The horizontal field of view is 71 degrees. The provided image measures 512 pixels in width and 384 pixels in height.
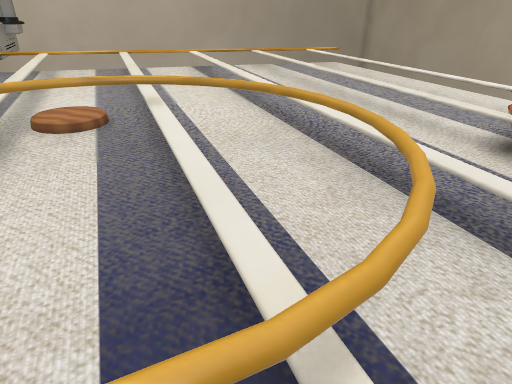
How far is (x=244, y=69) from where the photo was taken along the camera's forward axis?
1123mm

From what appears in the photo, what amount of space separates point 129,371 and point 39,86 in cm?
39.5

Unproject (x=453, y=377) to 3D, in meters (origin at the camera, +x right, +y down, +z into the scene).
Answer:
(0.099, 0.093, 0.178)

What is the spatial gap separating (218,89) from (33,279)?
26.07 inches

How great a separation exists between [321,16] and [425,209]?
108.89 inches

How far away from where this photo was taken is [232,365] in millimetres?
92

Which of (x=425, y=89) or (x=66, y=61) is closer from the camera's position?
(x=425, y=89)

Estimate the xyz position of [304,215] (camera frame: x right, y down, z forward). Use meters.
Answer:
(0.043, 0.021, 0.318)

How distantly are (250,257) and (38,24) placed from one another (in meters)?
2.385

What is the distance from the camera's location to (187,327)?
0.203 metres

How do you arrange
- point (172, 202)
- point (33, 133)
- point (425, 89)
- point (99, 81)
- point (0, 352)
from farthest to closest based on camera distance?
point (425, 89)
point (33, 133)
point (99, 81)
point (172, 202)
point (0, 352)

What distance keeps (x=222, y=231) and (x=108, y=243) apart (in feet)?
0.387

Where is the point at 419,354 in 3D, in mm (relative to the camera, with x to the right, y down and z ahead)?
(87, 87, 190)

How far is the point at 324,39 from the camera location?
2.669 meters

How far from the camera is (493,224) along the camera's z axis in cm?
31.1

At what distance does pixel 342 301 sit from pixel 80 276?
19.5 centimetres

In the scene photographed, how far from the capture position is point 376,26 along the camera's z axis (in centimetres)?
267.3

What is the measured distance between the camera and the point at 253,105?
691 millimetres

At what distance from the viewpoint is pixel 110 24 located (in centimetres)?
212.1

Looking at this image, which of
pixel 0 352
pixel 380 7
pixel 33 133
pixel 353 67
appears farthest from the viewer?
pixel 380 7

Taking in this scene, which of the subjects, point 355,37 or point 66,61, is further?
point 355,37

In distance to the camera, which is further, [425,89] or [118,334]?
[425,89]

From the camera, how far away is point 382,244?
14.0 centimetres
